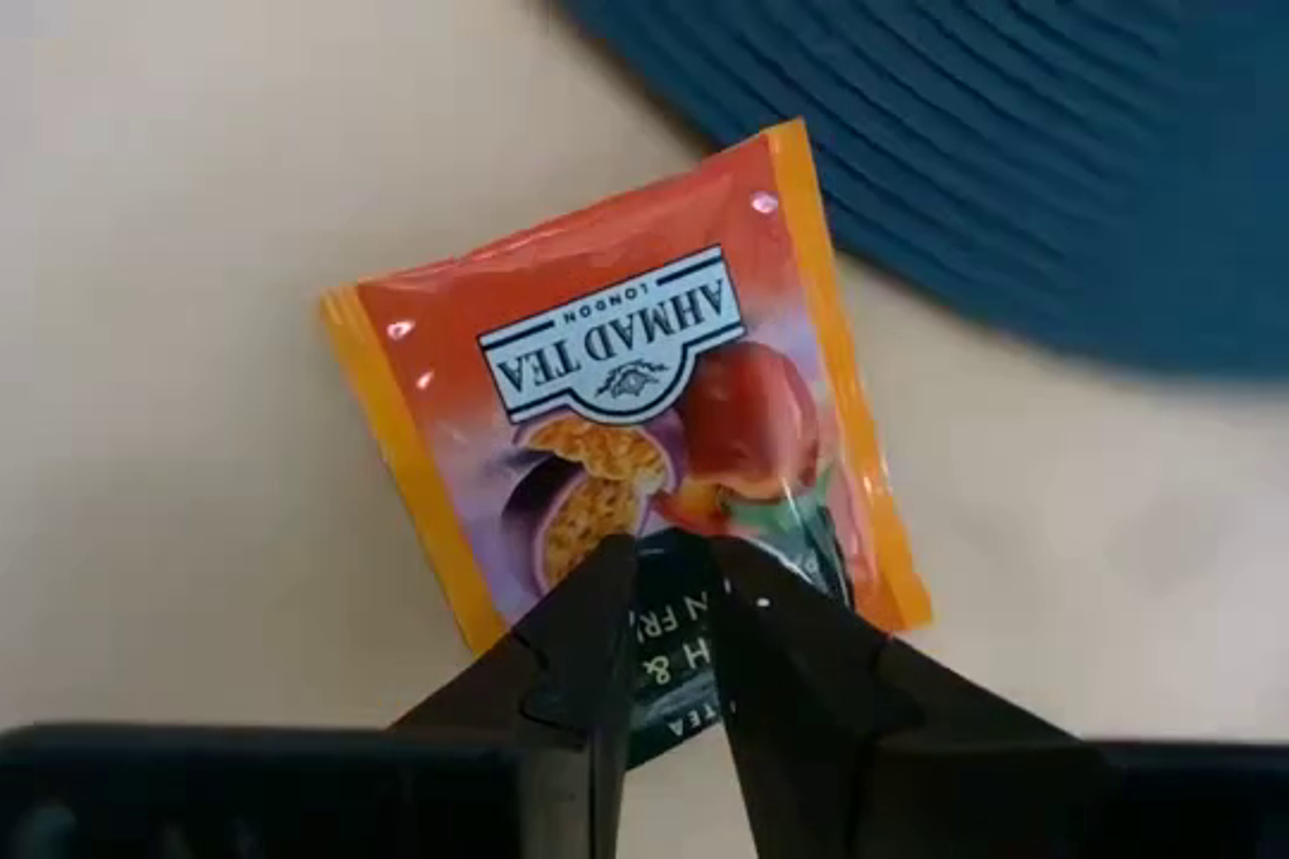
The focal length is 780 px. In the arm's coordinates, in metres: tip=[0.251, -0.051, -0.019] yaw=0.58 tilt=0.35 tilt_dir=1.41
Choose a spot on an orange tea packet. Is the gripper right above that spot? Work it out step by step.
Orange tea packet: at (617, 380)
Where the gripper would land: (646, 571)
Offset right in the picture ≈ -0.007 m
Offset up in the picture ≈ 0.027 m
Picture right, in the arm's axes = (cos(yaw), sin(yaw)) = (cos(0.58), sin(0.58)) = (0.836, 0.548)
Picture up, in the arm's axes = (-sin(yaw), cos(yaw)) = (-0.548, 0.836)
Move = offset right × picture right + offset up × picture up = -0.007 × (0.836, 0.548) + 0.027 × (-0.548, 0.836) = (-0.021, 0.019) m
New position = tip + move = (0.251, -0.051) + (-0.021, 0.019) = (0.230, -0.032) m
Distance to move = √((-0.021)² + 0.019²) = 0.028 m
Lined up (within 0.02 m)? 0.028 ≥ 0.02, so no
